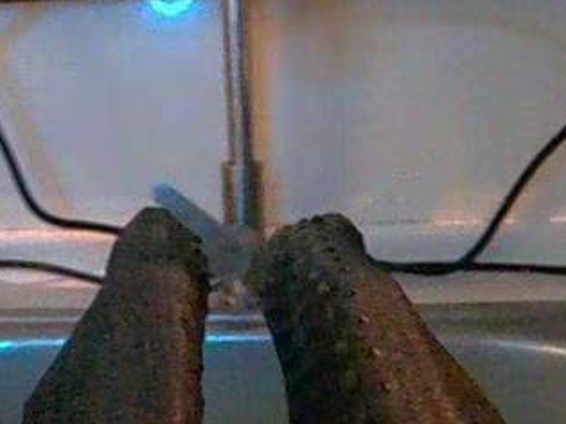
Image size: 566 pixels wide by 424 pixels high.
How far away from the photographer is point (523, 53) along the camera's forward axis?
487 millimetres

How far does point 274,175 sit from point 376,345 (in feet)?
1.40

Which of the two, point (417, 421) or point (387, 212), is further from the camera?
point (387, 212)

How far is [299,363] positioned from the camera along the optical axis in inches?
3.22

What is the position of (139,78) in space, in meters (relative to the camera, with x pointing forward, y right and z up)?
(0.468, -0.096, 0.089)

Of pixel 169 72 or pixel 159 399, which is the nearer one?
pixel 159 399

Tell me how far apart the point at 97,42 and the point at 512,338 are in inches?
12.19

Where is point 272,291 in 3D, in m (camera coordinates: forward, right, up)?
(0.096, -0.002, -0.010)

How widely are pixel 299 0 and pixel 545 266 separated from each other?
0.24 metres

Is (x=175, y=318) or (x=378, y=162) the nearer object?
(x=175, y=318)

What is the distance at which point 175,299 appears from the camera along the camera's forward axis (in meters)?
0.08

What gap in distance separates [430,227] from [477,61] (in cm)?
11.3

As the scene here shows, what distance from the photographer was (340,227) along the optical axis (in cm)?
9.9

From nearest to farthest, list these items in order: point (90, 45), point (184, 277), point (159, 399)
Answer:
point (159, 399) → point (184, 277) → point (90, 45)

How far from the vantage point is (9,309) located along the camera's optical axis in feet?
1.45

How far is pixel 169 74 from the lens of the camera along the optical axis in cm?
46.8

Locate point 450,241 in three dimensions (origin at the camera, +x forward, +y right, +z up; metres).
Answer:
(0.503, 0.111, -0.019)

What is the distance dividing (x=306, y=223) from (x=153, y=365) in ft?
0.13

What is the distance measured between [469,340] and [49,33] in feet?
1.05

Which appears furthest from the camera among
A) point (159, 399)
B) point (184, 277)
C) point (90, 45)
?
point (90, 45)

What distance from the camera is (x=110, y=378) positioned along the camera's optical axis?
66 millimetres

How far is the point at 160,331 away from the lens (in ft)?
0.24

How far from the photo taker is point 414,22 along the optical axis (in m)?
0.48
